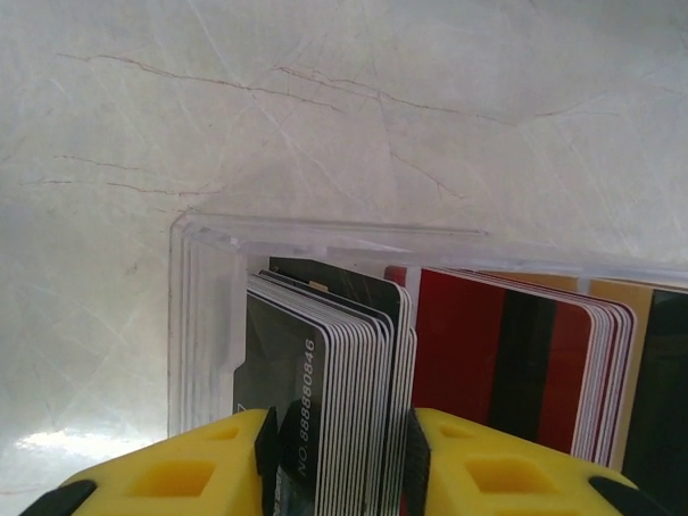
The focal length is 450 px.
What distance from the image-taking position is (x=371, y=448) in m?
0.08

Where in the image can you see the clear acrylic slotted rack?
[200,319]

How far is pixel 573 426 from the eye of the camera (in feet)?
0.30

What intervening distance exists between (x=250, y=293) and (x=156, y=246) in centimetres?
4.0

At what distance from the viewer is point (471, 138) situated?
13.9 centimetres

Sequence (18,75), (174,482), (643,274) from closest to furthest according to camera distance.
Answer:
1. (174,482)
2. (18,75)
3. (643,274)

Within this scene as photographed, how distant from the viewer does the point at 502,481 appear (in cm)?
7.2

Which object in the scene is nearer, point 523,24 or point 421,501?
point 421,501

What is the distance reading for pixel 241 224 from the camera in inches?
4.98

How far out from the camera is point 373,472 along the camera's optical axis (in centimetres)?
8.3

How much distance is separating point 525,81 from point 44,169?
14.1 centimetres

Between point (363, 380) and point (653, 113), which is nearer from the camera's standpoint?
point (363, 380)

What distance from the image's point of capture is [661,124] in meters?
0.15

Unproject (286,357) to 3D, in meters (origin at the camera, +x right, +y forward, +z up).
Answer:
(-0.011, 0.088, -0.020)

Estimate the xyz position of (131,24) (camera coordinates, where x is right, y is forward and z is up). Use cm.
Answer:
(-5.5, 11.3, 6.0)

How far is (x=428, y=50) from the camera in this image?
13.2cm

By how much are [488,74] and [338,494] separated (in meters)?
0.12

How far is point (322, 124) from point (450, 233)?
0.05m
